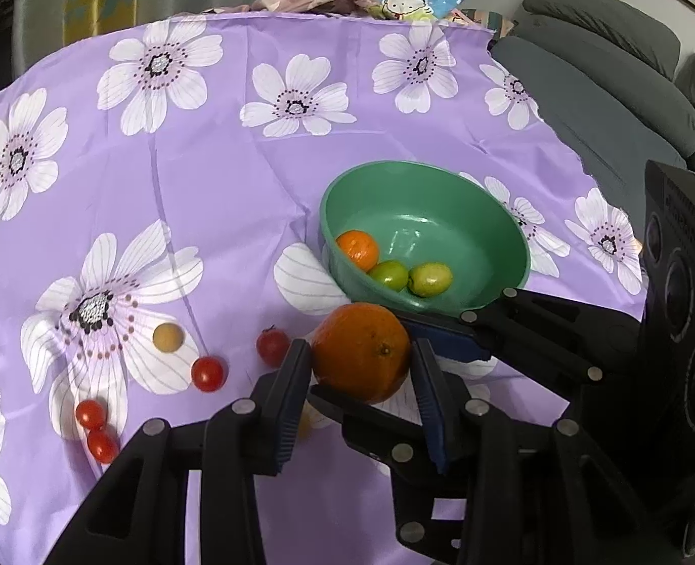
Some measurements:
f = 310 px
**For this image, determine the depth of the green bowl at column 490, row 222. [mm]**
317mm.

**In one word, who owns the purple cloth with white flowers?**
Unknown

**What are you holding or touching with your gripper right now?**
A round orange fruit.

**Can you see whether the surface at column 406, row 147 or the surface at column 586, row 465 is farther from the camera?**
The surface at column 406, row 147.

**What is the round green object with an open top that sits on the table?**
It is a bowl with a few small fruits in it.

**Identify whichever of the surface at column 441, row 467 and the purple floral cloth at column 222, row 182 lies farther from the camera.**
The purple floral cloth at column 222, row 182.

